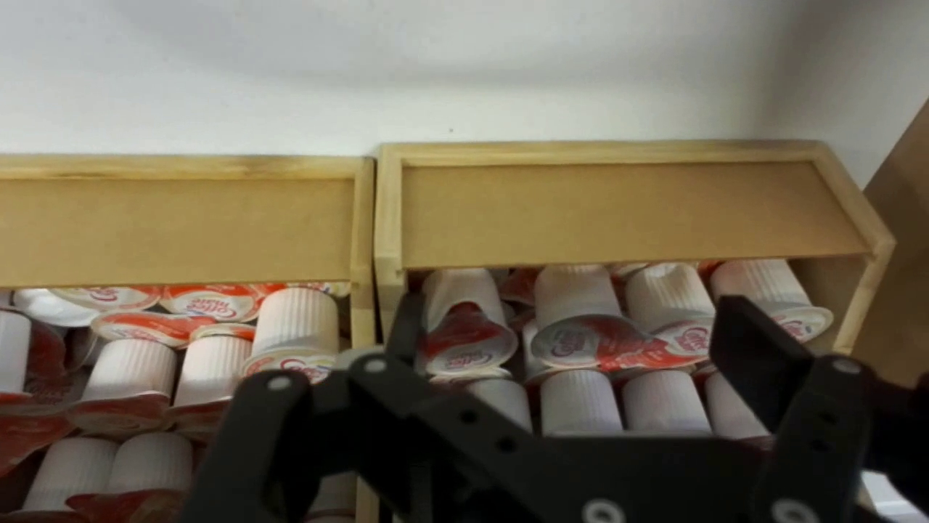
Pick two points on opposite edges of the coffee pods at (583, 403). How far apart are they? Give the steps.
True span ≈ 2.7 cm
Edge pixels: (541, 403), (616, 403)
Apparent span = 616 − 541 = 75 px
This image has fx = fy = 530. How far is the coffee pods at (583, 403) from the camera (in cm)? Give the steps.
Distance from the camera = focal length × true span / apparent span = 530 × 2.7 / 75 = 19.1 cm
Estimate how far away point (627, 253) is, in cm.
16.3
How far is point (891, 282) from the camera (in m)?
0.21
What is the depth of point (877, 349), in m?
0.22
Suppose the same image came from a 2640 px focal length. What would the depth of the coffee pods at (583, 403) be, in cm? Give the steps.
Distance from the camera = focal length × true span / apparent span = 2640 × 2.7 / 75 = 95.0 cm
